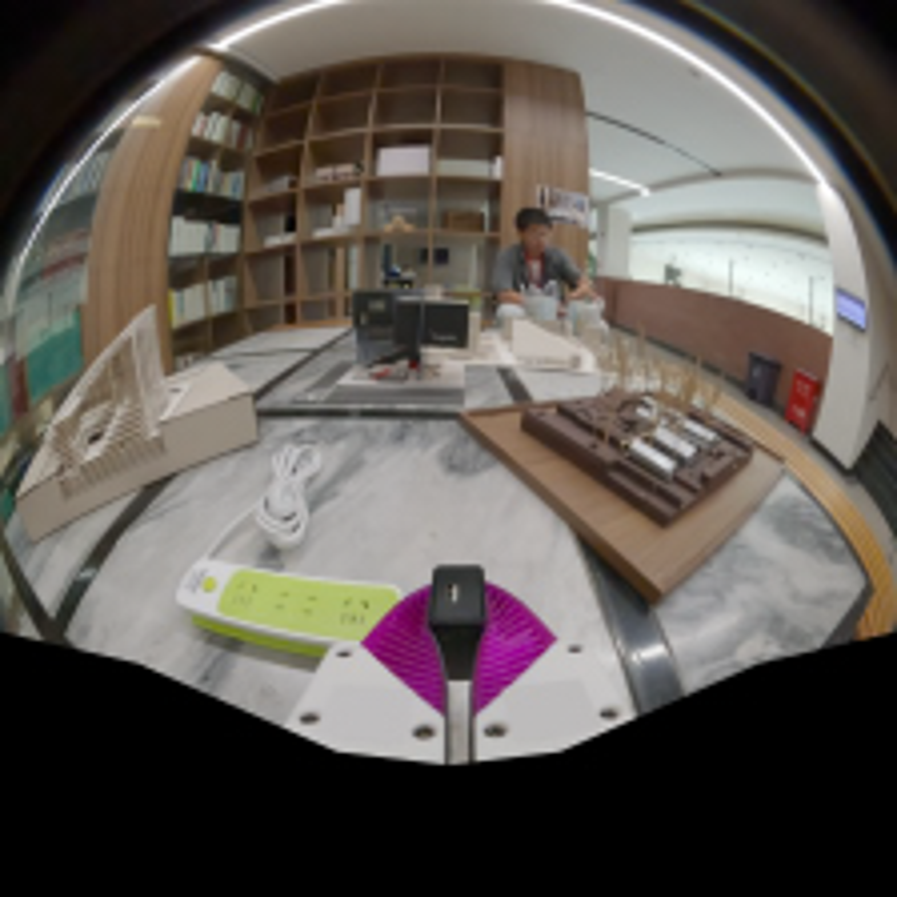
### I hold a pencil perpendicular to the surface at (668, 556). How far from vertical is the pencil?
roughly 0 degrees

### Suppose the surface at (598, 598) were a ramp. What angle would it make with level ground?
roughly 0 degrees

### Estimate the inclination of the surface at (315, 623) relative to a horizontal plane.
roughly 1 degree

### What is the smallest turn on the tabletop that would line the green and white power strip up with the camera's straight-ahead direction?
roughly 88 degrees

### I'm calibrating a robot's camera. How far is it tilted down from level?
roughly 28 degrees

